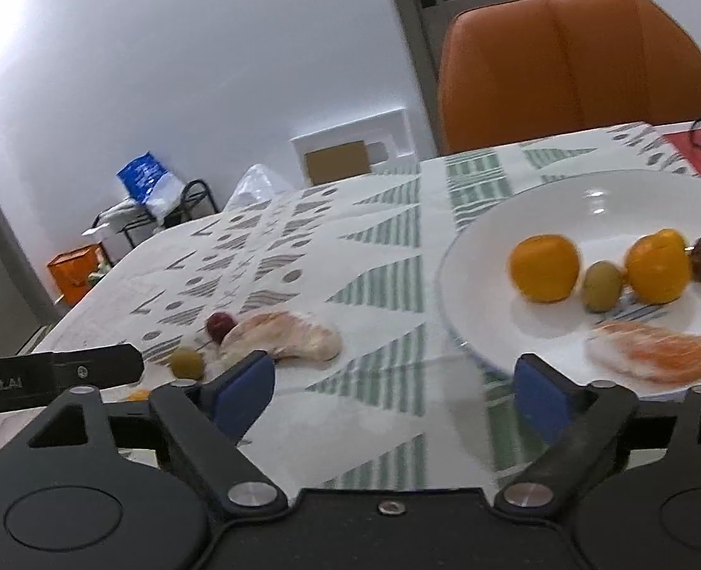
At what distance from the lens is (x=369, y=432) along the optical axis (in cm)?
24.2

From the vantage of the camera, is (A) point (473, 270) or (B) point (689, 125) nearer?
(A) point (473, 270)

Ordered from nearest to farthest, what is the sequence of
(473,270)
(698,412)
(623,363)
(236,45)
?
1. (698,412)
2. (623,363)
3. (473,270)
4. (236,45)

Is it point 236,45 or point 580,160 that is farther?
point 236,45

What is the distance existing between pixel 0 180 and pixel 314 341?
284.7cm

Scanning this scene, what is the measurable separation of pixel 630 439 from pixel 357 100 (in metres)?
1.738

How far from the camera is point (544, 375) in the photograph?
10.9 cm

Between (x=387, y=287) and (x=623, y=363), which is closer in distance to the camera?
(x=623, y=363)

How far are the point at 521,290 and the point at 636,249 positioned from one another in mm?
71

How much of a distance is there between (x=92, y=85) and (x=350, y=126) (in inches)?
50.40

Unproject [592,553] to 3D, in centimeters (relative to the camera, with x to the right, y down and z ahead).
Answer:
(2.7, 3.2, 4.3)

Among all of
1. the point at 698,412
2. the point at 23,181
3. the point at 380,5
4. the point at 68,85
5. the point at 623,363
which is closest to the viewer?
the point at 698,412

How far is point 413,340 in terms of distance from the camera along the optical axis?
11.48 inches

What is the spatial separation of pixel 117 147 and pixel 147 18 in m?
0.638

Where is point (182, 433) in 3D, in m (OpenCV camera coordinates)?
(-0.029, 0.026, 0.075)

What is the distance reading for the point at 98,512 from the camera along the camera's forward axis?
2.02 inches

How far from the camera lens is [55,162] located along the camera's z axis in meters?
2.109

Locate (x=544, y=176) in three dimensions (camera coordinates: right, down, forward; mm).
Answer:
(182, -100, 408)

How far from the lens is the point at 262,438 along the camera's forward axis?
0.260 metres

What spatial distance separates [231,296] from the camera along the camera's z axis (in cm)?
42.1

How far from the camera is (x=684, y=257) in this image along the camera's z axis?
0.207 meters

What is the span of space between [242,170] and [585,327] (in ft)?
6.088

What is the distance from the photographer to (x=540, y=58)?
0.648 metres
